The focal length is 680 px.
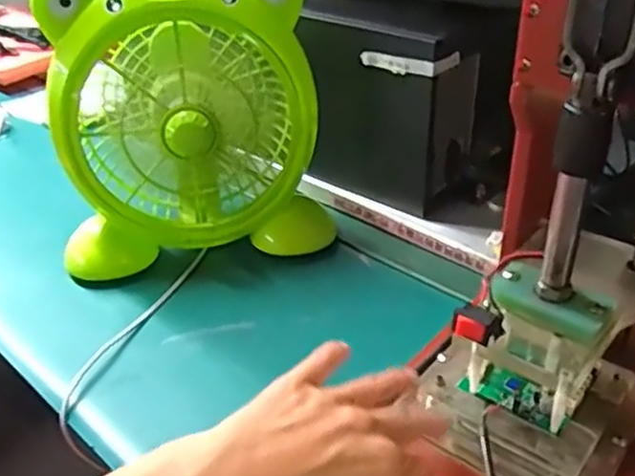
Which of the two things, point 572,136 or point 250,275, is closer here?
point 572,136

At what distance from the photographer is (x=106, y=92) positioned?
0.70 metres

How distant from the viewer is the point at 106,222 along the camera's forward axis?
0.65 meters

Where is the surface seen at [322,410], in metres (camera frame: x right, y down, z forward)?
(0.002, 0.072, 0.283)

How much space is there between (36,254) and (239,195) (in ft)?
1.47

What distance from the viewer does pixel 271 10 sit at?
1.958ft

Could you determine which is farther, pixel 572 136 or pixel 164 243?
pixel 164 243

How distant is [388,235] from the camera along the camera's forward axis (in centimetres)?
69.1

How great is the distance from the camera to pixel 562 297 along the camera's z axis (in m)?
0.35

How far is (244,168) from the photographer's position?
2.356 ft

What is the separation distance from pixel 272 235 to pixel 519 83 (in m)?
0.37

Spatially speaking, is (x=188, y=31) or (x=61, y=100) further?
(x=188, y=31)

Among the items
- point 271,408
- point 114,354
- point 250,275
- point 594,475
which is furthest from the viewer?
point 250,275

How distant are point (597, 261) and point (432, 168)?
0.894ft

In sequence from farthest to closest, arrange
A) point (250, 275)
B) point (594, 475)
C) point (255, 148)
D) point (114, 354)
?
point (255, 148) → point (250, 275) → point (114, 354) → point (594, 475)

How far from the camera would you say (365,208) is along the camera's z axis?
70.9 centimetres

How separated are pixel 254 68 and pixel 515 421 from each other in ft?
1.62

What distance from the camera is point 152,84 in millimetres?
709

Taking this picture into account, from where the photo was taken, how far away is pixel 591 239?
0.42 metres

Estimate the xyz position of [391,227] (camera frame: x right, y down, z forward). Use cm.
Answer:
(7.6, -1.1, 69.2)

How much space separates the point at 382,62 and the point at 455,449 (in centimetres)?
39.6

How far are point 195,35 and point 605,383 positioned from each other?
0.50 metres

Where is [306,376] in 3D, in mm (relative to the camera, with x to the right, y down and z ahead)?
(-5, 63, 308)
